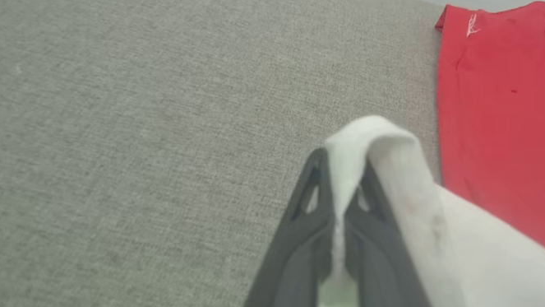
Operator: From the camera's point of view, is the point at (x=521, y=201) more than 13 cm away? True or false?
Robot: true
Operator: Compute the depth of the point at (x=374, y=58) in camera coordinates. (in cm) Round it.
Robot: Seen from the camera, the point at (x=374, y=58) lies at a depth of 25 cm.
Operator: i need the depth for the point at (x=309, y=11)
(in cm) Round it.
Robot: The point at (x=309, y=11) has a depth from the camera of 28 cm.
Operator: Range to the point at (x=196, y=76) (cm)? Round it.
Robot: The image puts the point at (x=196, y=76) at a depth of 21 cm.
